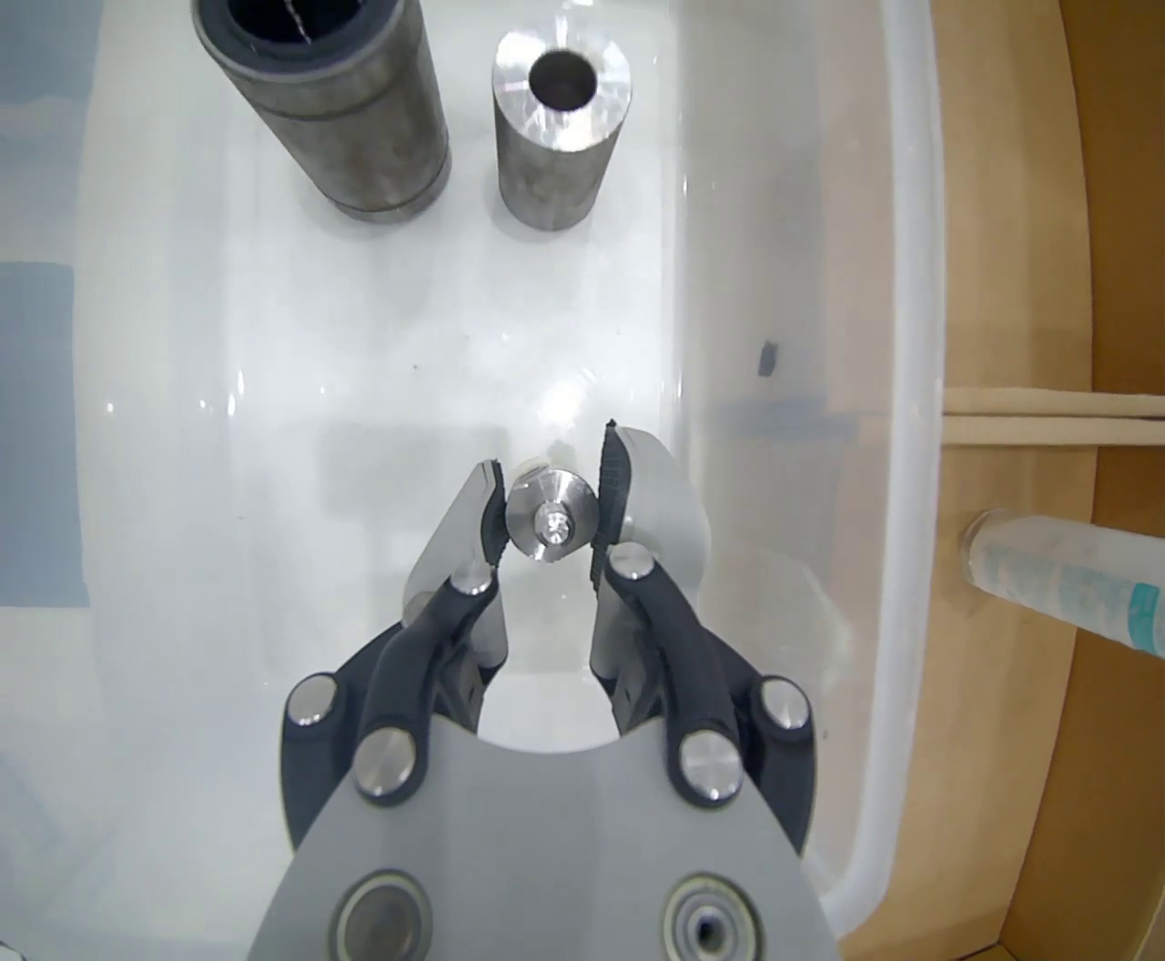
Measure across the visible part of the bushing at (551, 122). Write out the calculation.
Real size ~ 3.6 cm
Endpoints: (496, 126), (625, 119)
Size in pixels = sqrt((625 - 496)**2 + (126 - 119)**2) = 129 px
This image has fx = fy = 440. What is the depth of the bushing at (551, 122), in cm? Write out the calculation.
Depth = focal length * real size / size in pixels = 440 * 3.6 / 129 = 12.3 cm
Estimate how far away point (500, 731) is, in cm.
18.0
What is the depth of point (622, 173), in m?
0.166
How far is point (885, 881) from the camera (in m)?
0.088
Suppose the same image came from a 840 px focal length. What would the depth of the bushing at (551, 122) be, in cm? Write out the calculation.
Depth = focal length * real size / size in pixels = 840 * 3.6 / 129 = 23.4 cm
